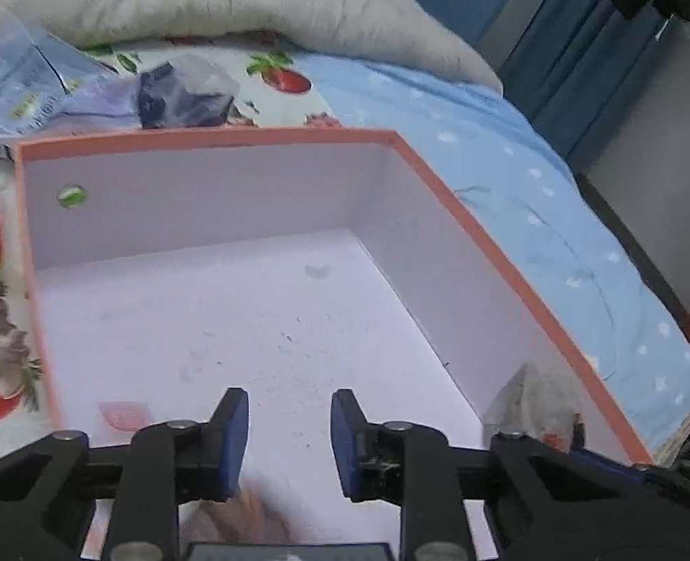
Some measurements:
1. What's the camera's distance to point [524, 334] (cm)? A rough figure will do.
36 cm
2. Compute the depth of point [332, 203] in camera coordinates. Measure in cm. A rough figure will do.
47 cm
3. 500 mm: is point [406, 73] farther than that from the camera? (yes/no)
yes
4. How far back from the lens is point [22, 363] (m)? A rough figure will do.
0.30 m
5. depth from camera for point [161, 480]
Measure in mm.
77 mm
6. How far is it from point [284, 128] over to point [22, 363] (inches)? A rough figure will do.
10 in
